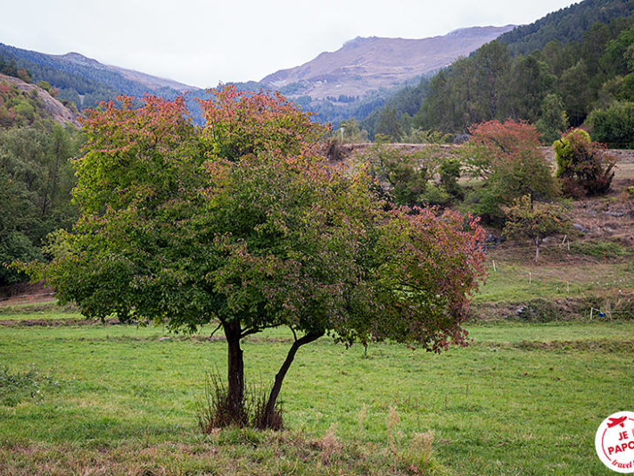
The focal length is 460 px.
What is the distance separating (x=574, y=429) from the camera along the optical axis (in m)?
13.0

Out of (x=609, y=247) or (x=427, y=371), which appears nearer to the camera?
(x=427, y=371)

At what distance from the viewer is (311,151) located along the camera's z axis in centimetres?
1128

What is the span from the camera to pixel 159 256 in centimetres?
930

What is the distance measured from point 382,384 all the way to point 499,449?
25.2ft

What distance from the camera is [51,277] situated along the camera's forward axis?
969 centimetres

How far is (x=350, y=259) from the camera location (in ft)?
30.5

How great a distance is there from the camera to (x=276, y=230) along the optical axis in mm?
9262

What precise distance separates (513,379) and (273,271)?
48.9ft

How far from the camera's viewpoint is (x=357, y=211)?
35.0 ft

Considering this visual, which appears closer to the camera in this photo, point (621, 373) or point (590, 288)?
point (621, 373)

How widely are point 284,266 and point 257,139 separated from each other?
13.3ft

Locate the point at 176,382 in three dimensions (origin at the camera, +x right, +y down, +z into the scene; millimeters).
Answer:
(-5457, 5588, 17538)

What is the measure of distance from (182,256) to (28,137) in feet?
235

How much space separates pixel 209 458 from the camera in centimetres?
741

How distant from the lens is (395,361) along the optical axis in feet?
75.2

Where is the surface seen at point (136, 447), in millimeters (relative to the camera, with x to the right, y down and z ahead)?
(-3250, 3778, 8153)

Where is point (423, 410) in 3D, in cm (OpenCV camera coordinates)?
(344, 559, 1496)

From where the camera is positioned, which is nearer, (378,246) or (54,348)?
(378,246)

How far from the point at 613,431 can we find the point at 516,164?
4109 cm

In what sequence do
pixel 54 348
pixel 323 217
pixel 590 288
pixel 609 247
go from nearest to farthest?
1. pixel 323 217
2. pixel 54 348
3. pixel 590 288
4. pixel 609 247

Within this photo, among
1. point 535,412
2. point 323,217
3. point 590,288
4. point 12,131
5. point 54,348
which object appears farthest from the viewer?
point 12,131

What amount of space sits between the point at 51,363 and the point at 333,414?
1347cm
